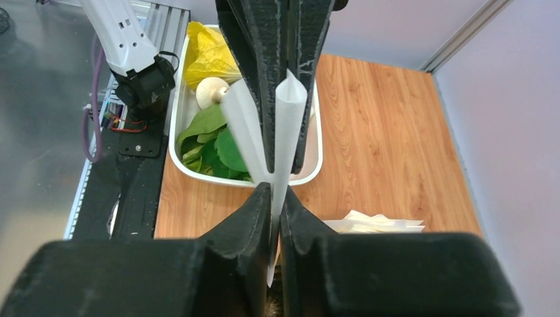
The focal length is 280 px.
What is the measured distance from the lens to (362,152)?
2.167 feet

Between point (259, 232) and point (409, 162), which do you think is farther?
point (409, 162)

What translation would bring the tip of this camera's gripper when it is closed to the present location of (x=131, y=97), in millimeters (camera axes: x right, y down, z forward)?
(-227, -113, 301)

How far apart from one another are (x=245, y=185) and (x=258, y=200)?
1.186ft

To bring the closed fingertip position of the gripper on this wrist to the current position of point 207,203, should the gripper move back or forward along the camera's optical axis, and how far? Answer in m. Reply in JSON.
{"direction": "forward", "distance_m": 0.374}

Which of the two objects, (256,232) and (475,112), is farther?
(475,112)

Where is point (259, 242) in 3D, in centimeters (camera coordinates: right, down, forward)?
(-0.5, 2.2, 7.3)

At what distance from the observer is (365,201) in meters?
0.607

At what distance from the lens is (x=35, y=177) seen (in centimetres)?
46.5

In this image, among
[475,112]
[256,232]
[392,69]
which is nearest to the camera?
[256,232]

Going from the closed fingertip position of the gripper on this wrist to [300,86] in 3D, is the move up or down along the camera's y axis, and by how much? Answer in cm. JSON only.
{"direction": "up", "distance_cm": 3.9}

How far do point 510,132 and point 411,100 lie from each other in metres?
0.237

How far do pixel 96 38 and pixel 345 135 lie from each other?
0.592m

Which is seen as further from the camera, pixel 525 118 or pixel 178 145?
pixel 525 118

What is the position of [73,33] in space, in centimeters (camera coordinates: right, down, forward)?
(-43.3, -26.3, 59.7)

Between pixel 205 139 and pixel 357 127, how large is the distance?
37.6cm

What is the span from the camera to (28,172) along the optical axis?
1.528 ft

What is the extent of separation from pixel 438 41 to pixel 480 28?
9.7cm

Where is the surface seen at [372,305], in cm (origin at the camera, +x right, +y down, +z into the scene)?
(1.0, 1.6, 2.9)

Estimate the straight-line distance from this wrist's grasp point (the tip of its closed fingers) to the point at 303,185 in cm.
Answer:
44.3

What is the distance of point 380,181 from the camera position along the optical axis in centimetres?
64.0

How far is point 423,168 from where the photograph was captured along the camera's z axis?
688mm

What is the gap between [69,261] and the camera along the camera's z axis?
3.3 cm

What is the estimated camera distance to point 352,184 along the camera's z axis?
0.618 m

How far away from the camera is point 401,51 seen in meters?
0.830

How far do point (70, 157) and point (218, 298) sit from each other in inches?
22.73

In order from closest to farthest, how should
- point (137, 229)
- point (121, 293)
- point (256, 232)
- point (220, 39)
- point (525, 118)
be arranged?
1. point (121, 293)
2. point (256, 232)
3. point (137, 229)
4. point (220, 39)
5. point (525, 118)
